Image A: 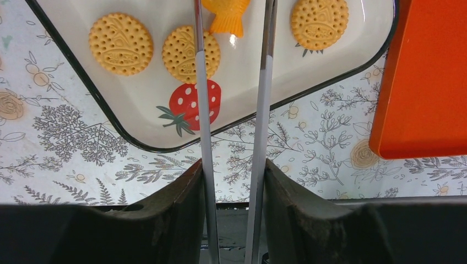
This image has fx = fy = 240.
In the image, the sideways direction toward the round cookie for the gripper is left.
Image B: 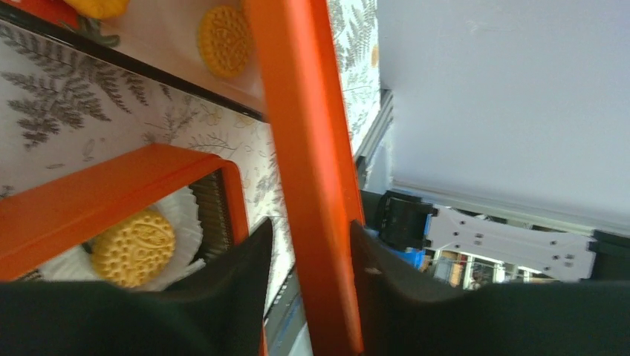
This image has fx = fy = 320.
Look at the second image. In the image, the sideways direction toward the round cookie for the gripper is left.
